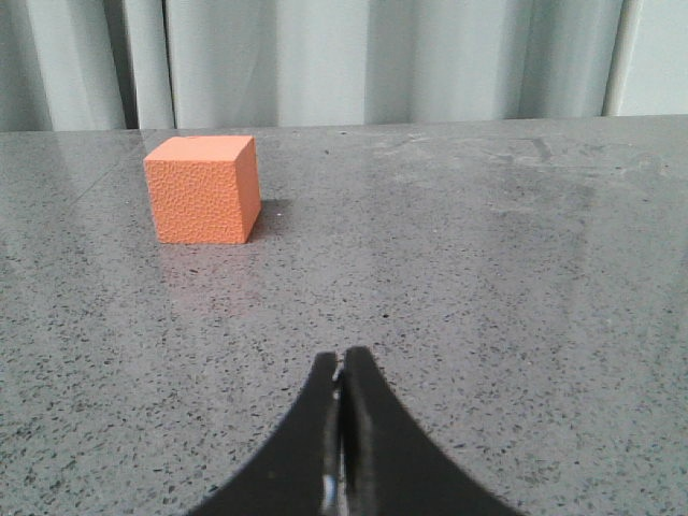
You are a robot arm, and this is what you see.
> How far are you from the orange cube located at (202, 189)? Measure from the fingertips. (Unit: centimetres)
Around 25.5 cm.
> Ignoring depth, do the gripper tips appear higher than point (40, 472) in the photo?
Yes.
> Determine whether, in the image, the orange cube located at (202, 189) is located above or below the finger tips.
Above.
